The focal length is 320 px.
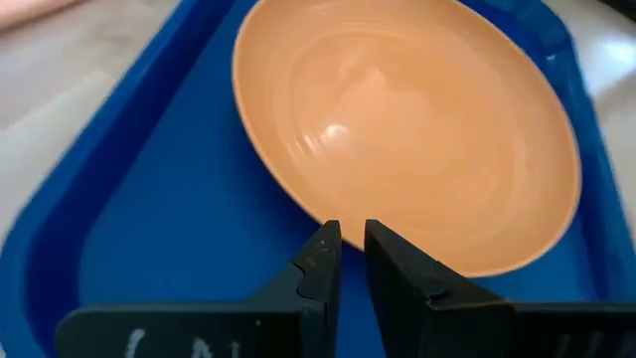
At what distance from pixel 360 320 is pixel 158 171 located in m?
0.15

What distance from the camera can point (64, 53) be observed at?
210 mm

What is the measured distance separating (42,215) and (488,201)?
10.26 inches

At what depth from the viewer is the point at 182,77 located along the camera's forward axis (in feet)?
0.74

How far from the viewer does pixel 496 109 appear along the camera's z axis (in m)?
0.26

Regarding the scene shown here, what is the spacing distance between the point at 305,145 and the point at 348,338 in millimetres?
119

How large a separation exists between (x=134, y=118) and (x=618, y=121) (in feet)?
1.58

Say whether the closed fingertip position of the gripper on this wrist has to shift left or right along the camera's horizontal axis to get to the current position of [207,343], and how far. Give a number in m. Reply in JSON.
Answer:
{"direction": "left", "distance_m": 0.023}

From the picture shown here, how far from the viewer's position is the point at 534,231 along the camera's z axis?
0.668 ft

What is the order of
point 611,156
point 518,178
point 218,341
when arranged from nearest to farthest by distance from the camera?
1. point 218,341
2. point 518,178
3. point 611,156

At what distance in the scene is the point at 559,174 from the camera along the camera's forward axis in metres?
0.23

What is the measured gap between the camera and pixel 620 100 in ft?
1.26

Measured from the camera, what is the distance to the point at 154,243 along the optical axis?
0.17 meters

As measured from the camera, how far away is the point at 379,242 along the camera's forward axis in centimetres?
8.5

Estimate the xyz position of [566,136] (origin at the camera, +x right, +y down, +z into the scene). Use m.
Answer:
(0.185, -0.035, 0.239)

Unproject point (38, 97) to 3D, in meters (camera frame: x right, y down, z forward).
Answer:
(-0.171, -0.051, 0.193)

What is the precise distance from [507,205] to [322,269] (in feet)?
0.66

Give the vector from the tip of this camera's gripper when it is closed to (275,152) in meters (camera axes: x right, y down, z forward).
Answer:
(-0.037, -0.037, 0.085)

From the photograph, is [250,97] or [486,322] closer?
[486,322]

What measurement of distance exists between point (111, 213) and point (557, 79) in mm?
429

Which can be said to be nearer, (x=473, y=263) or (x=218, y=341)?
(x=218, y=341)

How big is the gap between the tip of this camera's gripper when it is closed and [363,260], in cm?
10.0

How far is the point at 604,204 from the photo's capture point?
0.25 metres

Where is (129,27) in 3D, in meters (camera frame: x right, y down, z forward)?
(-0.140, -0.114, 0.233)

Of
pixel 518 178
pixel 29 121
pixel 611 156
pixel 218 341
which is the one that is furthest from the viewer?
pixel 611 156

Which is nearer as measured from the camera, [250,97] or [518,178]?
[250,97]

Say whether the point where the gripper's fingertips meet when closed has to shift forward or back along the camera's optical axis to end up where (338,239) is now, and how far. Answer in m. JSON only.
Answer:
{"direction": "back", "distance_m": 0.020}
